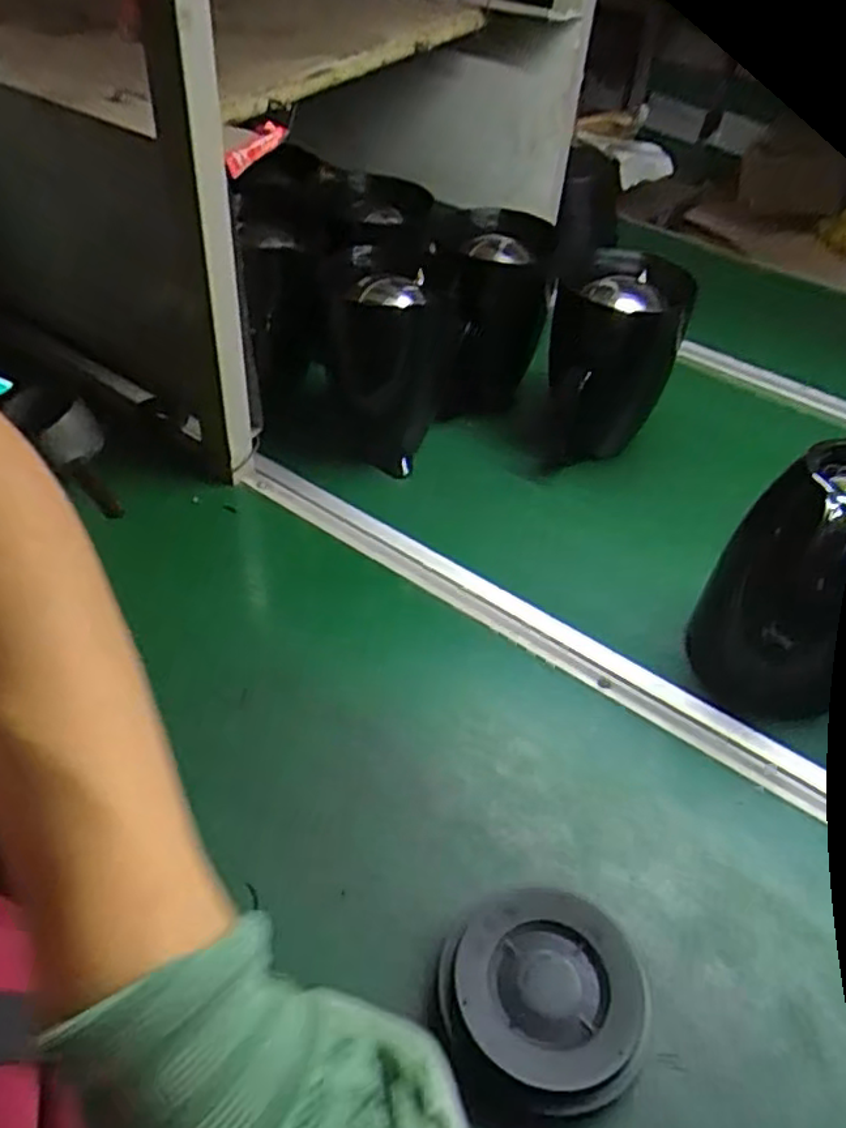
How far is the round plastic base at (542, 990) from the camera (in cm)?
46.7
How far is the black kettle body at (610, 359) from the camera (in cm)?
84.2
